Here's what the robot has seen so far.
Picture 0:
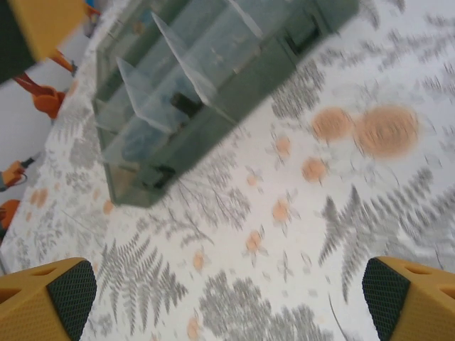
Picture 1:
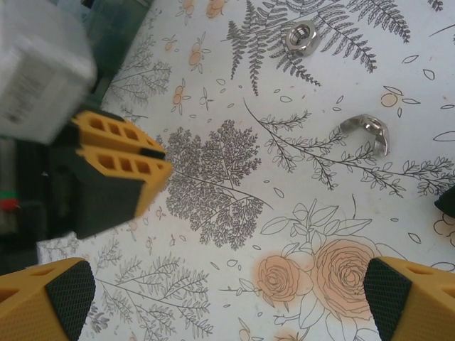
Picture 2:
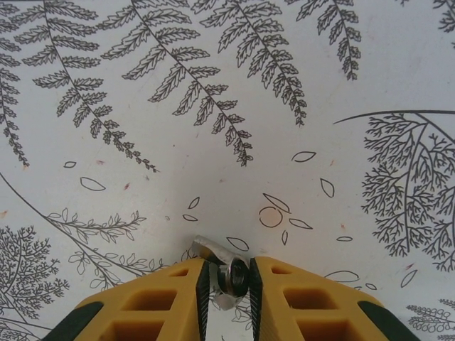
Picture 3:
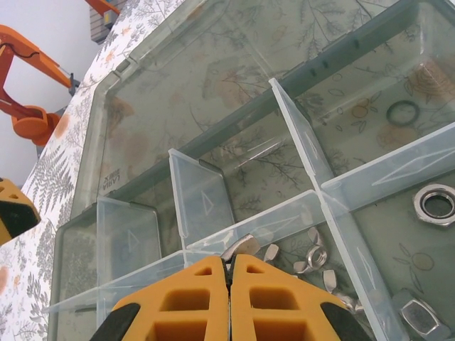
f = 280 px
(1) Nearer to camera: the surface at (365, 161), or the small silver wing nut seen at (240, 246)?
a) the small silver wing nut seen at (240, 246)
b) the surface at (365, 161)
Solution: a) the small silver wing nut seen at (240, 246)
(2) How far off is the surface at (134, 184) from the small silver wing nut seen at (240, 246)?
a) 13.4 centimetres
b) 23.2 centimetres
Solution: a) 13.4 centimetres
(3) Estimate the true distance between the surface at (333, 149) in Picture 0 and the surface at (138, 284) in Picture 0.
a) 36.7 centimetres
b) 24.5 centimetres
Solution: b) 24.5 centimetres
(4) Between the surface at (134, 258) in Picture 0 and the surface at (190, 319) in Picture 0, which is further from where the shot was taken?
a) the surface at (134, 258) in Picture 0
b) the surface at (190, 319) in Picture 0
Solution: a) the surface at (134, 258) in Picture 0
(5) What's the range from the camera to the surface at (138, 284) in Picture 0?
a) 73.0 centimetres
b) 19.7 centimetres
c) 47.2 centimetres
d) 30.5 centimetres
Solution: d) 30.5 centimetres
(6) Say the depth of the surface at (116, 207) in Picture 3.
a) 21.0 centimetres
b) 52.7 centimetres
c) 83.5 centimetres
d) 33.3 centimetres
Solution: a) 21.0 centimetres
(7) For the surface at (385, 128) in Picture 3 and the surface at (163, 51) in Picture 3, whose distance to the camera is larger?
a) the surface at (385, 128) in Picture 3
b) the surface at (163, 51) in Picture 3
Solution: b) the surface at (163, 51) in Picture 3
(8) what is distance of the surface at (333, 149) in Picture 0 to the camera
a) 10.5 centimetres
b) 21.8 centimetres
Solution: b) 21.8 centimetres
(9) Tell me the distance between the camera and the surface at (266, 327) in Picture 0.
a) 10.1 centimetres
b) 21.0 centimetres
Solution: b) 21.0 centimetres
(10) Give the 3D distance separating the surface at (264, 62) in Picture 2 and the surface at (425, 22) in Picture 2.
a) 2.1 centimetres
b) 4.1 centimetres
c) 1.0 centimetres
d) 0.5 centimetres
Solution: b) 4.1 centimetres
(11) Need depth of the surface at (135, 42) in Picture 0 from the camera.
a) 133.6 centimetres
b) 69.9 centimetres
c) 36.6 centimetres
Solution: c) 36.6 centimetres
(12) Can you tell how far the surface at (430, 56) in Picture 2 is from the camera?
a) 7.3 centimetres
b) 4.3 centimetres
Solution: a) 7.3 centimetres
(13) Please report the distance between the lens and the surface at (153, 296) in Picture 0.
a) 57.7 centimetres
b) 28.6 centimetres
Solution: b) 28.6 centimetres
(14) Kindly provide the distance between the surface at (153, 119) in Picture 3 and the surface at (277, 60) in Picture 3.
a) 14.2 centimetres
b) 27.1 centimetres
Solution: a) 14.2 centimetres
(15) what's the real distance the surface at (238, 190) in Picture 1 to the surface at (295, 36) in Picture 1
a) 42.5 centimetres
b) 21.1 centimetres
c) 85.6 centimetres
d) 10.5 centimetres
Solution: d) 10.5 centimetres
